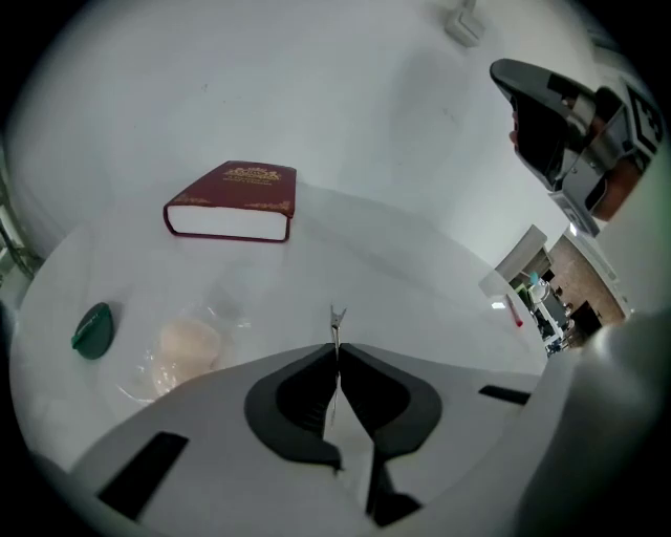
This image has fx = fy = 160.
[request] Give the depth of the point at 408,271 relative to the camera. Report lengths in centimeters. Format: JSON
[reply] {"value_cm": 23.9}
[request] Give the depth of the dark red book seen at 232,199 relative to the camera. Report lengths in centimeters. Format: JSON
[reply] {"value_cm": 15.5}
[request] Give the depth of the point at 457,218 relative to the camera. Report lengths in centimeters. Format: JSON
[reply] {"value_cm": 49.3}
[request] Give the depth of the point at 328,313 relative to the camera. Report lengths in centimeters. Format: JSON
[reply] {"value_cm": 14.9}
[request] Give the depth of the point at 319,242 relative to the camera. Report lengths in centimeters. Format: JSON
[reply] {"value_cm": 22.1}
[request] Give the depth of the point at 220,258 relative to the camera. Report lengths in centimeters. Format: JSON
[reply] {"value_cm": 15.2}
